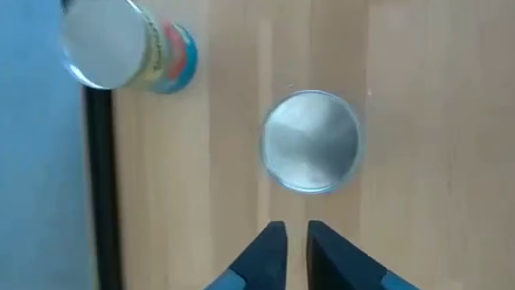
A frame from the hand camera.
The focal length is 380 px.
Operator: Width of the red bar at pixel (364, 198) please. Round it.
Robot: I don't see any red bar in this image.
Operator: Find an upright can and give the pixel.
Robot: (313, 142)
